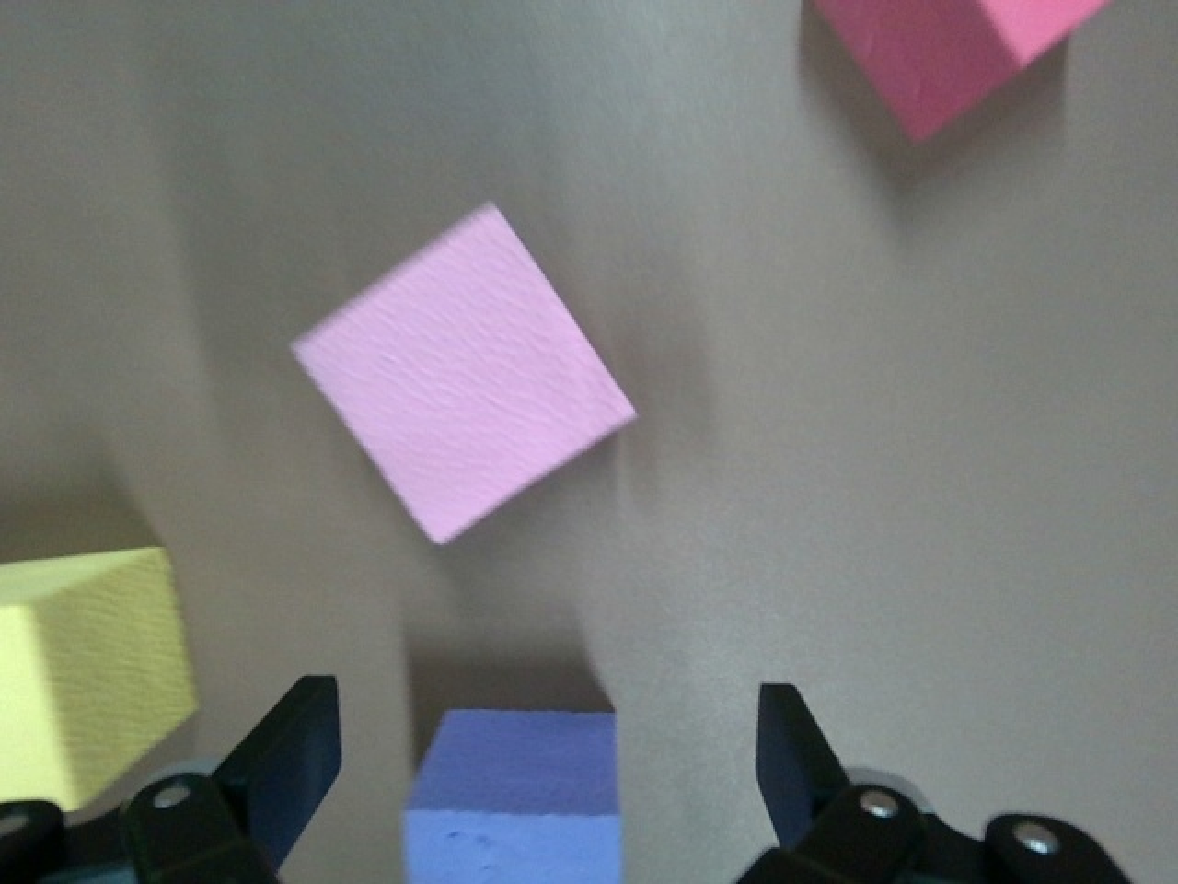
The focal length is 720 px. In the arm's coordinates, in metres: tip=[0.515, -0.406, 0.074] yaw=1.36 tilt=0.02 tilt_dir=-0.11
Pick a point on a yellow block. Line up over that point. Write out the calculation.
Yellow block: at (96, 673)
Where the gripper would land: (564, 605)
Gap right in the picture ≈ -0.133 m
Gap up in the picture ≈ -0.003 m
Picture right, in the arm's axes = (cos(yaw), sin(yaw)) = (cos(1.36), sin(1.36)) = (0.209, 0.978)
Picture up, in the arm's axes = (-sin(yaw), cos(yaw)) = (-0.978, 0.209)
Move = gap right × picture right + gap up × picture up = -0.133 × (0.209, 0.978) + (-0.003) × (-0.978, 0.209) = (-0.025, -0.131) m
New position = tip + move = (0.515, -0.406) + (-0.025, -0.131) = (0.490, -0.537) m
Length of the move = √((-0.025)² + (-0.131)²) = 0.133 m
Lined up to begin with (within 0.02 m)? 0.133 ≥ 0.02, so no
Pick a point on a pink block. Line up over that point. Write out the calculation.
Pink block: at (461, 369)
Where the gripper would land: (564, 605)
Gap right in the picture ≈ -0.019 m
Gap up in the picture ≈ 0.081 m
Picture right, in the arm's axes = (cos(yaw), sin(yaw)) = (cos(1.36), sin(1.36)) = (0.209, 0.978)
Picture up, in the arm's axes = (-sin(yaw), cos(yaw)) = (-0.978, 0.209)
Move = gap right × picture right + gap up × picture up = -0.019 × (0.209, 0.978) + 0.081 × (-0.978, 0.209) = (-0.083, -0.002) m
New position = tip + move = (0.515, -0.406) + (-0.083, -0.002) = (0.432, -0.408) m
Length of the move = √((-0.083)² + (-0.002)²) = 0.083 m
Lined up to begin with (within 0.02 m)? 0.083 ≥ 0.02, so no
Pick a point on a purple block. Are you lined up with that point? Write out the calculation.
Purple block: at (512, 805)
Where the gripper would land: (564, 605)
Gap right in the picture ≈ -0.013 m
Gap up in the picture ≈ -0.039 m
Picture right, in the arm's axes = (cos(yaw), sin(yaw)) = (cos(1.36), sin(1.36)) = (0.209, 0.978)
Picture up, in the arm's axes = (-sin(yaw), cos(yaw)) = (-0.978, 0.209)
Move = gap right × picture right + gap up × picture up = -0.013 × (0.209, 0.978) + (-0.039) × (-0.978, 0.209) = (0.035, -0.021) m
New position = tip + move = (0.515, -0.406) + (0.035, -0.021) = (0.550, -0.427) m
Length of the move = √(0.035² + (-0.021)²) = 0.041 m
Lined up (within 0.02 m)? 0.041 ≥ 0.02, so no
